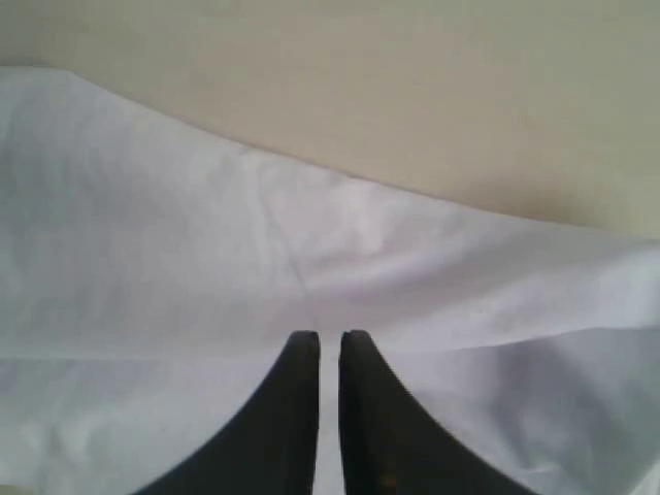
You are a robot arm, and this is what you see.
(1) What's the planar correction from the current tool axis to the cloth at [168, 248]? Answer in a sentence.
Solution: The sideways and vertical offset from the gripper's axis to the cloth at [168, 248] is 7.3 cm left and 2.1 cm down.
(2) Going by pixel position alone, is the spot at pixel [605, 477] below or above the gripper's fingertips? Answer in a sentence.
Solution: The spot at pixel [605, 477] appears below the gripper's fingertips in the shot.
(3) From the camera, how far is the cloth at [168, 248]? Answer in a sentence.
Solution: From where the picture was taken, the cloth at [168, 248] is about 24.0 cm away.
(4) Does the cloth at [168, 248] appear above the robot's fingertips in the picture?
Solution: Yes.
